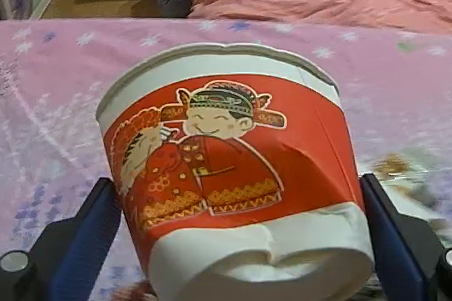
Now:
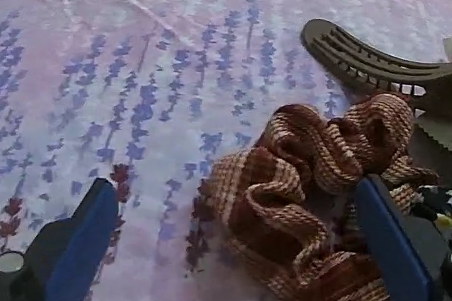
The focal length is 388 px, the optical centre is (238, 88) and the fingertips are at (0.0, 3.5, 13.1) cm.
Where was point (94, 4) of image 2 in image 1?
[35, 156]
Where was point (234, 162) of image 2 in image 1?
[120, 294]
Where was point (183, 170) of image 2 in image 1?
[98, 293]
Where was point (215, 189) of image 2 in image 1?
out of view
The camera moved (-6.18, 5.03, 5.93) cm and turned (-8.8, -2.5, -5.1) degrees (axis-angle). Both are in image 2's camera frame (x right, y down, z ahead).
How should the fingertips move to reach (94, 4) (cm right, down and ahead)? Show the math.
Same point in image 1: (35, 156)
Lens distortion: too large to triangulate
Depth ≈ 23.1 cm
Right of the camera ≈ -9.2 cm
Down from the camera ≈ -5.3 cm
Offset = (right, down, depth) − fingertips = (-9.2, -5.3, 23.1) − (0.0, 3.5, 13.1) = (-9.2, -8.8, 10.0) cm
If I closed now, would that point be between the fingertips? no
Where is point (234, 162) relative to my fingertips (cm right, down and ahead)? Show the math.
Same point in image 1: (120, 294)
Lens distortion: too large to triangulate
Depth ≈ 14.1 cm
Right of the camera = (x − centre x) × depth ÷ focal length = (234 − 238) × 14.1 ÷ 388 = -0.1 cm
Down from the camera = (y − centre y) × depth ÷ focal length = (162 − 88) × 14.1 ÷ 388 = 2.7 cm
Offset = (right, down, depth) − fingertips = (-0.1, 2.7, 14.1) − (0.0, 3.5, 13.1) = (-0.1, -0.8, 1.0) cm
If I closed now, would that point be between the fingertips? maybe
